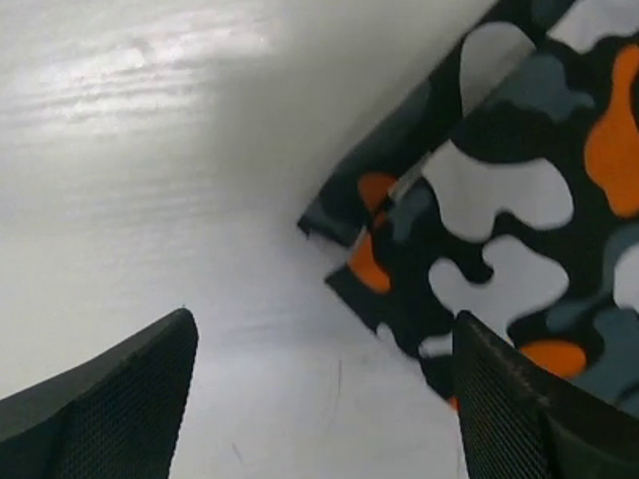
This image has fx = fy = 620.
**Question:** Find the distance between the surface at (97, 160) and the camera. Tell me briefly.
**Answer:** Relative to the camera, the surface at (97, 160) sits at a depth of 19.2 cm.

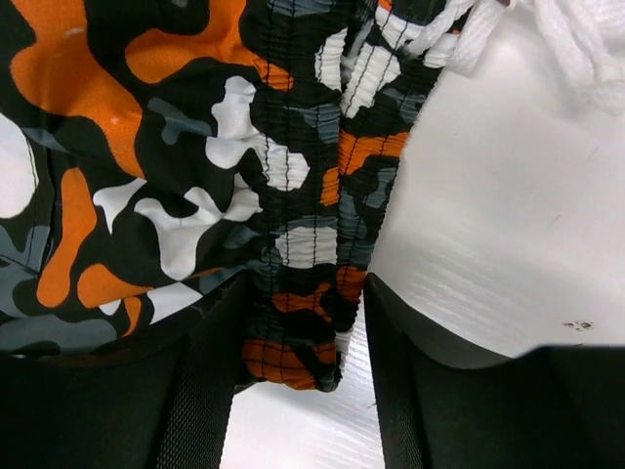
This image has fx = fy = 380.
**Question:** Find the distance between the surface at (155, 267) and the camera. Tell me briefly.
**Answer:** Relative to the camera, the surface at (155, 267) sits at a depth of 12.9 cm.

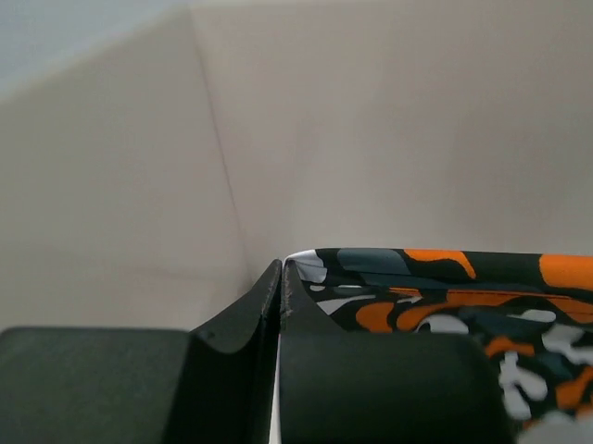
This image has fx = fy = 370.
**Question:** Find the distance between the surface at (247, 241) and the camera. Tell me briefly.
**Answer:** Relative to the camera, the surface at (247, 241) sits at a depth of 71.9 cm.

